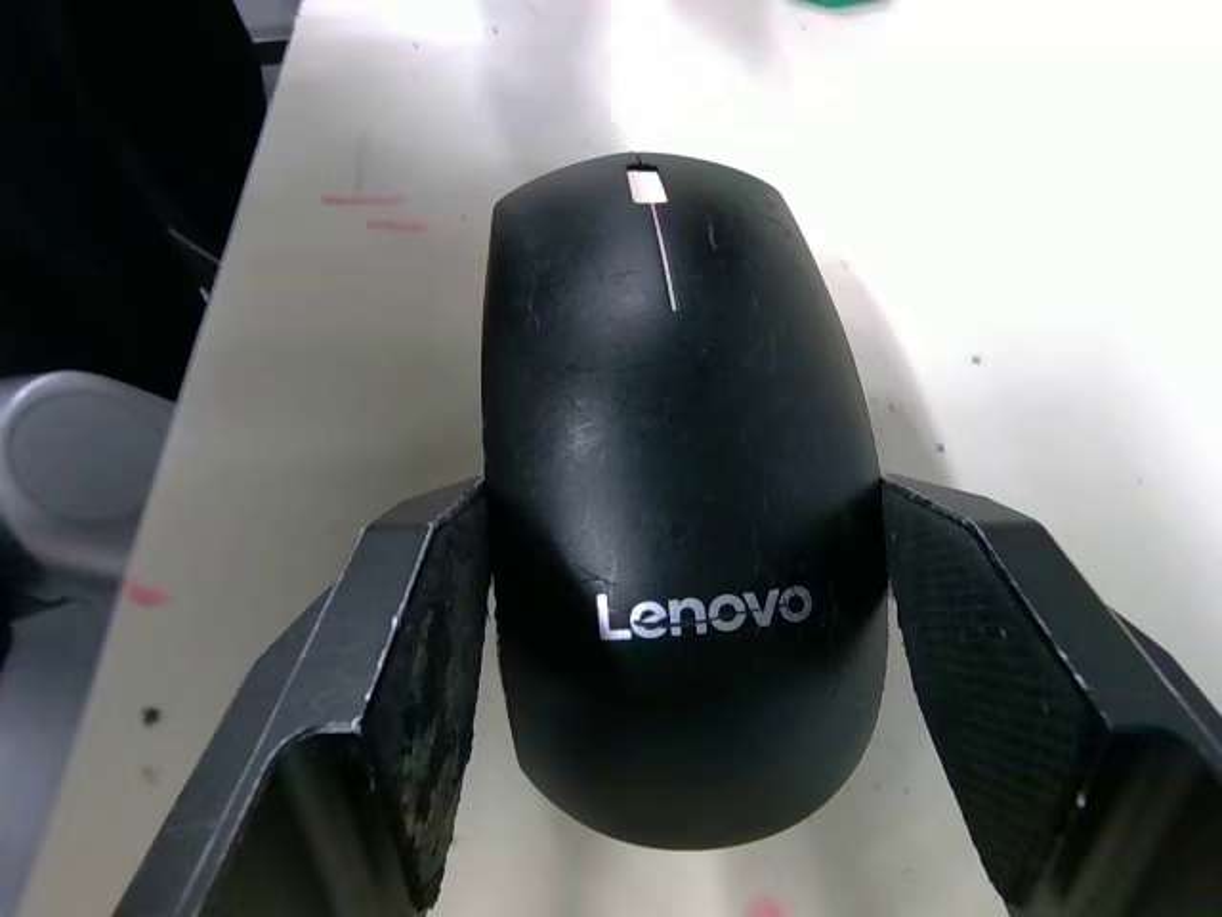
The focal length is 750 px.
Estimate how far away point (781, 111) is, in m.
0.23
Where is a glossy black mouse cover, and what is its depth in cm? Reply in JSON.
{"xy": [690, 577], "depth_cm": 8.5}
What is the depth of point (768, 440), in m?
0.09
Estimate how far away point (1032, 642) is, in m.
0.06
